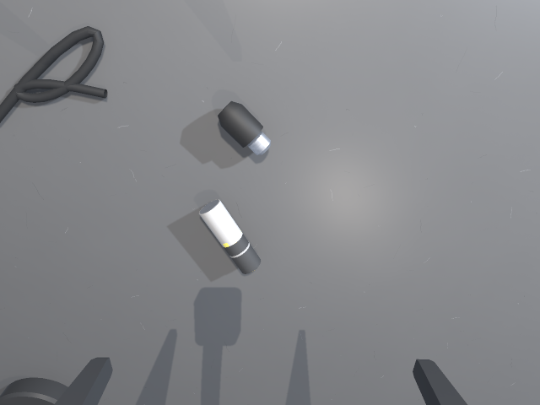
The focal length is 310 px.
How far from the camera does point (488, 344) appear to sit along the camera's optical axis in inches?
14.21

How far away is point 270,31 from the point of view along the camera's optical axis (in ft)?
0.729

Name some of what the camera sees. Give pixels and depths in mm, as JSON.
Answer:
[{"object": "battery", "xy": [229, 236], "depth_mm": 266}, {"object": "plug", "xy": [244, 127], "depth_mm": 227}]

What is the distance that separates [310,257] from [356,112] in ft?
0.454

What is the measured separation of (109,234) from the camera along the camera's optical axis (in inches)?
11.22

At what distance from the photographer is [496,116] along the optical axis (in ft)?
0.828

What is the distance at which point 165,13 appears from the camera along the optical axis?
0.706 ft

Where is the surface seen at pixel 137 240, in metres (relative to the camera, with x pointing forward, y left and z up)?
(0.288, 0.121, -0.034)

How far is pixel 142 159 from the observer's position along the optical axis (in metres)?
0.257

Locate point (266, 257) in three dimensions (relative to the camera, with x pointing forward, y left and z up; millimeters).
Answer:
(301, 4, -53)

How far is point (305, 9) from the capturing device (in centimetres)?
21.7

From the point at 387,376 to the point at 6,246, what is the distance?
0.426 metres

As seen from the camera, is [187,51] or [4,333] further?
[4,333]

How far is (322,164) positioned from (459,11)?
0.142 m

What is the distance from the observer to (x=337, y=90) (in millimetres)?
240

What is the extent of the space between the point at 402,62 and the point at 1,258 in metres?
0.385

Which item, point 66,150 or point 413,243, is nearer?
point 66,150

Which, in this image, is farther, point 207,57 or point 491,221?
point 491,221
